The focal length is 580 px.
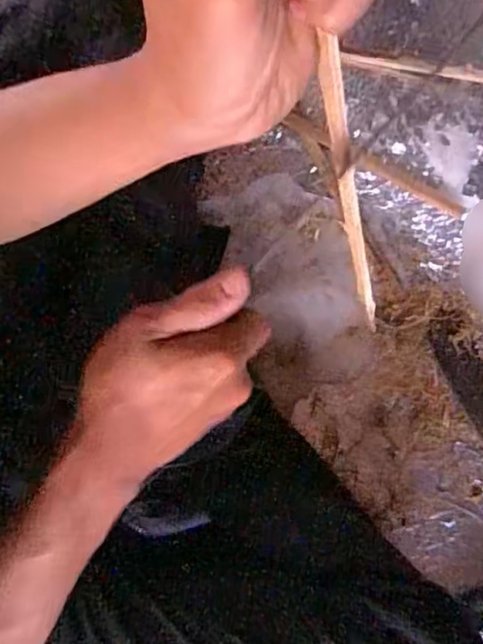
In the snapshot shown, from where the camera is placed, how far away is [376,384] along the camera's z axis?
0.613 metres

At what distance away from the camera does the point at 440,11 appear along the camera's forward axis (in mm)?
721

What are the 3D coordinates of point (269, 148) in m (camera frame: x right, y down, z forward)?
(0.037, -0.191, 0.688)

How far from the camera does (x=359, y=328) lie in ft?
2.073

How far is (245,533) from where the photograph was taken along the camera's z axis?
0.466m

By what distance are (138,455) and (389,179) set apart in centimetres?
45.5

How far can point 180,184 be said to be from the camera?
0.698m

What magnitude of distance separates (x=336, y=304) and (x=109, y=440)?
37.3cm

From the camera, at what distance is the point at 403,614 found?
0.427 m

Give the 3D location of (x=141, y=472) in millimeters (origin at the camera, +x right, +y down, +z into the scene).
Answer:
(-57, 91, 337)

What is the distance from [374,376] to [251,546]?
0.241 m

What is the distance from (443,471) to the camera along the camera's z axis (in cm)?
58.0

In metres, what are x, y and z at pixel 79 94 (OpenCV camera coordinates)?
(-0.069, -0.096, 0.273)

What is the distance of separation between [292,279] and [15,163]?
0.397 meters

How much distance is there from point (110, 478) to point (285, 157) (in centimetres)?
46.7

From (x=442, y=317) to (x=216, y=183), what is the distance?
29.9 cm

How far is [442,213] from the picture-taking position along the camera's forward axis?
64.2 centimetres

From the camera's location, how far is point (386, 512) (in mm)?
570
